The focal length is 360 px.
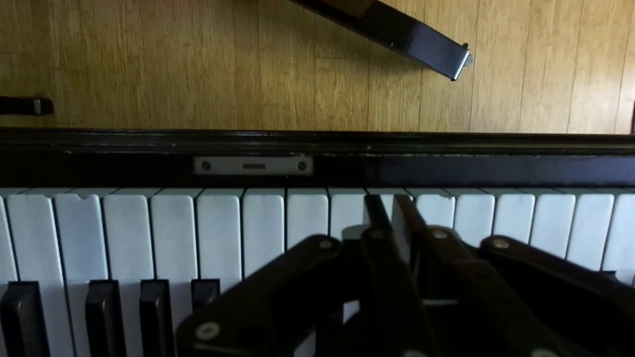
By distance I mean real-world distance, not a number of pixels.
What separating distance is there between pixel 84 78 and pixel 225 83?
321 millimetres

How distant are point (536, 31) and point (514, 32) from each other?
2.25 inches

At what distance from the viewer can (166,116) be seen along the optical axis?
2.893ft

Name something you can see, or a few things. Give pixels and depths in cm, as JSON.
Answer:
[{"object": "metal plate", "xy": [253, 165], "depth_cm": 21.0}, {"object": "keyboard", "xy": [219, 227], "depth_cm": 19.5}]

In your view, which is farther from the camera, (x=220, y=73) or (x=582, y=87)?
(x=582, y=87)

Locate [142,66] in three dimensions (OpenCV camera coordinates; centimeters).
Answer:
(-41.5, -26.6, 85.4)

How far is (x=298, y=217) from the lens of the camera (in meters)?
0.198

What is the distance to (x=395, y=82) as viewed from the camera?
91.4 cm

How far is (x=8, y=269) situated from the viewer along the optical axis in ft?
0.628

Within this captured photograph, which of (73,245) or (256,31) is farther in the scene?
(256,31)

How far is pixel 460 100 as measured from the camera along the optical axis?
0.936 m

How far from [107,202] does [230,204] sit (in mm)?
62

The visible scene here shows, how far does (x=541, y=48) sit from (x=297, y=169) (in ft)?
3.192

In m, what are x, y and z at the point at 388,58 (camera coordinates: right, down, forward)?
(0.170, -0.300, 0.900)

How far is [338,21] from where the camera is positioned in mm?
757

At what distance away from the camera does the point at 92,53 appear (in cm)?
83.9

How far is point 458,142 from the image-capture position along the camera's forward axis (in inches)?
9.26
